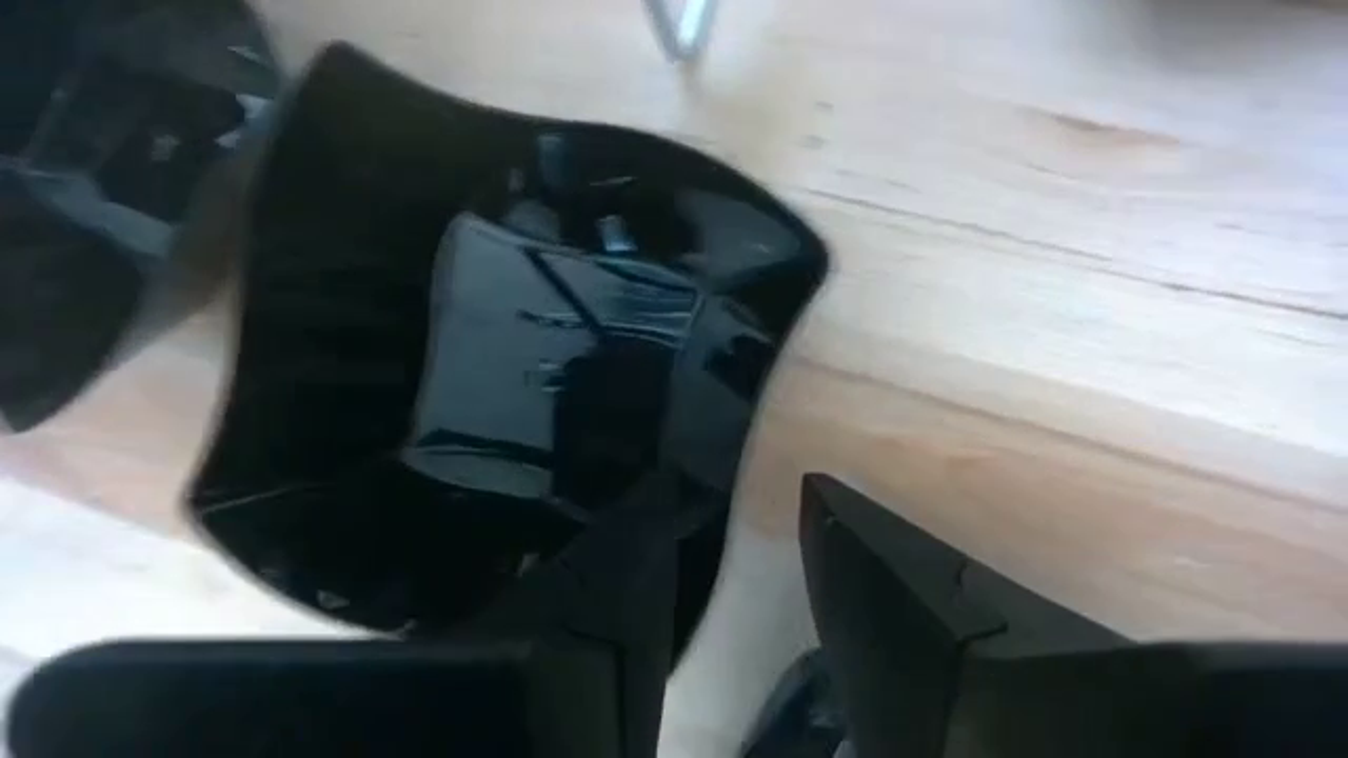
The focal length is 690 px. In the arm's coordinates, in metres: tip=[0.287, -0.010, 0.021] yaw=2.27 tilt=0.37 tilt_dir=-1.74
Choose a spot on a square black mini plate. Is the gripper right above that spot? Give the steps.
Square black mini plate: at (496, 369)
Spot straight below the gripper: (758, 469)
Gap right in the image ~ -0.046 m
Gap up in the image ~ 0.019 m
Image right, in the arm's axes = (cos(yaw), sin(yaw)) = (cos(2.27), sin(2.27)) = (-0.644, 0.765)
Image up, in the arm's axes = (-sin(yaw), cos(yaw)) = (-0.765, -0.644)
Move = gap right * image right + gap up * image up = -0.046 * (-0.644, 0.765) + 0.019 * (-0.765, -0.644) = (0.015, -0.047) m
New position = tip + move = (0.287, -0.010) + (0.015, -0.047) = (0.302, -0.057) m
Distance to move = sqrt(0.015**2 + (-0.047)**2) = 0.049 m
Lined up (within 0.02 m)? 0.049 >= 0.02, so no
